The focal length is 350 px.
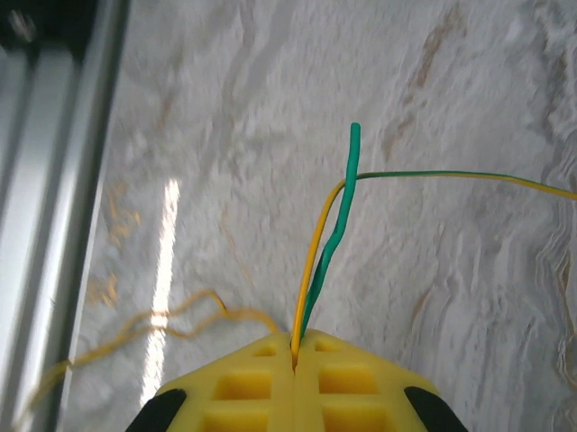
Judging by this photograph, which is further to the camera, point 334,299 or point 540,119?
point 540,119

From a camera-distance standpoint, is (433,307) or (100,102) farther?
(100,102)

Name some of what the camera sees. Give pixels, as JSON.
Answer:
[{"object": "green cable", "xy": [338, 225]}, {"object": "orange cable", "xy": [308, 270]}]

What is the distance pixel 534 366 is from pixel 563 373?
0.014 meters

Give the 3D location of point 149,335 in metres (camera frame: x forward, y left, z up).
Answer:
(0.182, 0.073, -0.062)

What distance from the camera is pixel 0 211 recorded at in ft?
0.648

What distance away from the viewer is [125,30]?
0.758 feet

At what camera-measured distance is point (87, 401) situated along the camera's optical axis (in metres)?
0.175

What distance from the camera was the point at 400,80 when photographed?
0.217 meters

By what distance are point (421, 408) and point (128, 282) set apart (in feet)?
0.562

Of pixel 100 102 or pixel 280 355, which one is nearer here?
pixel 280 355

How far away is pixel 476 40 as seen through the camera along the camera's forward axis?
22.4cm

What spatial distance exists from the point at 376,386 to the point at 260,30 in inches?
8.91

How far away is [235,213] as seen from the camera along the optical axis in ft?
0.649

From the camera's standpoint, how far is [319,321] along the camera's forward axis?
0.598ft

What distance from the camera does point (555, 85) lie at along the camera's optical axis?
8.45 inches

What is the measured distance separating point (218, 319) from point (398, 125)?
15.1cm

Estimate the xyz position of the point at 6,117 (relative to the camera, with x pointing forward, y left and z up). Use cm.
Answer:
(21.6, 17.5, 6.1)
